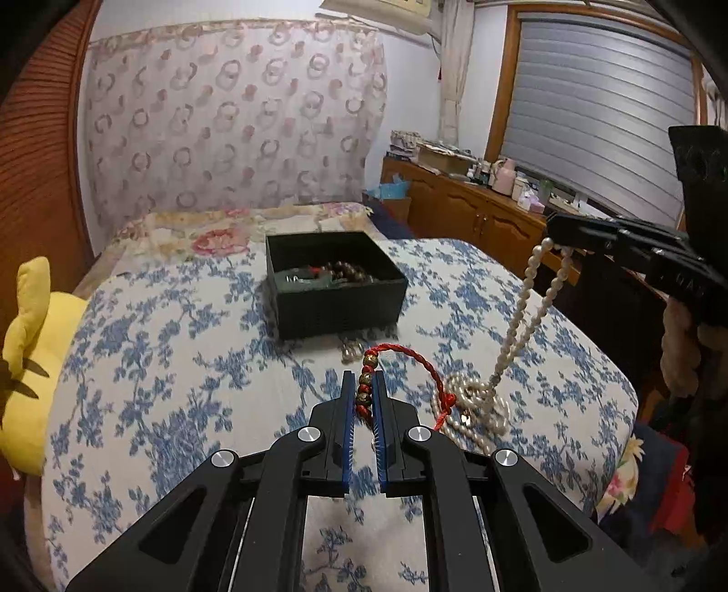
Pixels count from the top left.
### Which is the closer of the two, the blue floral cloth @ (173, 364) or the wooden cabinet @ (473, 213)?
The blue floral cloth

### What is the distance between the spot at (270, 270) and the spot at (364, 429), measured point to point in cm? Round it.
17 centimetres

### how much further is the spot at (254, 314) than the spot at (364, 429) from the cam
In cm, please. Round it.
9 centimetres

